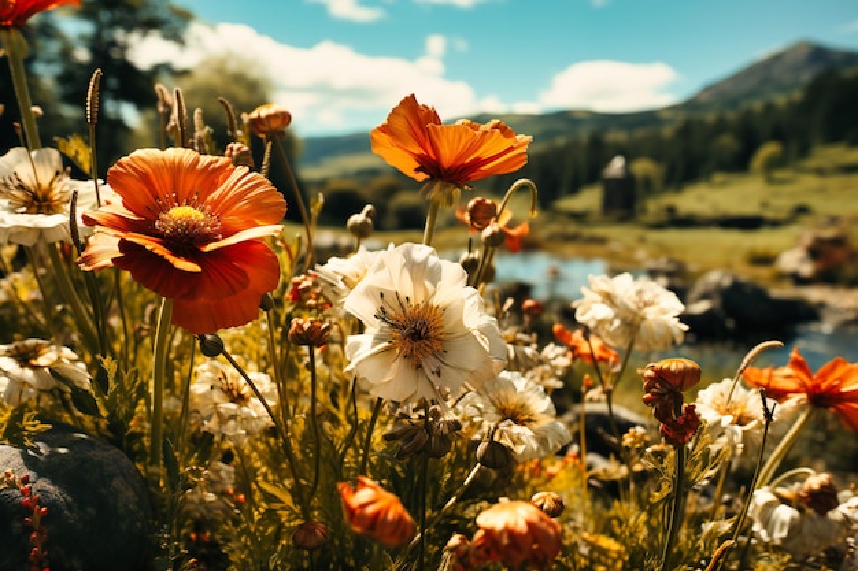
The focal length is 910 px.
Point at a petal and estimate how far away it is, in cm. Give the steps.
Position in the image: (166, 178)
Endpoints: (110, 185), (233, 167)
Apparent size = √((233 - 110)² + (185 - 167)²) = 124 px
Actual size ≈ 5.2 cm
Depth = focal length × actual size / apparent size = 910 × 5.2 / 124 = 38.2 cm
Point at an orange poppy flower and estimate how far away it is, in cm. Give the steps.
Position in the image: (189, 233)
Endpoints: (107, 181), (274, 285)
Apparent size = √((274 - 107)² + (285 - 181)²) = 197 px
Actual size ≈ 7.8 cm
Depth = focal length × actual size / apparent size = 910 × 7.8 / 197 = 36.0 cm
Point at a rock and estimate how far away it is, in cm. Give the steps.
Position in the image: (740, 308)
Endpoints: (685, 304), (818, 315)
Apparent size = √((818 - 685)² + (315 - 304)²) = 133 px
Actual size ≈ 46.2 cm
Depth = focal length × actual size / apparent size = 910 × 46.2 / 133 = 316.1 cm
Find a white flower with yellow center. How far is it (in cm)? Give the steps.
Position in the image: (421, 327)
Endpoints: (372, 267), (474, 385)
Apparent size = √((474 - 372)² + (385 - 267)²) = 156 px
Actual size ≈ 6.2 cm
Depth = focal length × actual size / apparent size = 910 × 6.2 / 156 = 36.2 cm
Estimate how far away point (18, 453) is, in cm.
43.6
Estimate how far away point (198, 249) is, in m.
0.362
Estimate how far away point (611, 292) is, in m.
0.522
